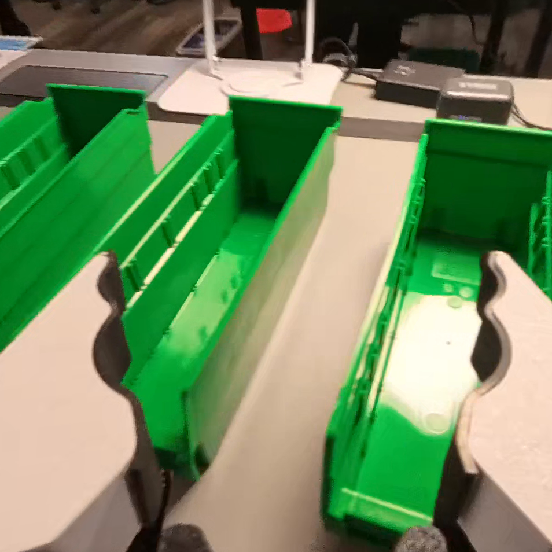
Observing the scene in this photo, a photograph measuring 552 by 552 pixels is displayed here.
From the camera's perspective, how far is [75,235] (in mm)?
385

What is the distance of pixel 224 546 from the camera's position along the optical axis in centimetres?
25.9

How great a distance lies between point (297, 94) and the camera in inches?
24.64

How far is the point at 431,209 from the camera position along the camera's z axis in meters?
0.411

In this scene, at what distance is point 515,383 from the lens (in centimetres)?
8.2

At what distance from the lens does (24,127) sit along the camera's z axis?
1.442 feet

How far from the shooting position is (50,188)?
1.135ft

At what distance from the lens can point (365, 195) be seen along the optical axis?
469mm

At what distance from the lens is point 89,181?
1.272 feet
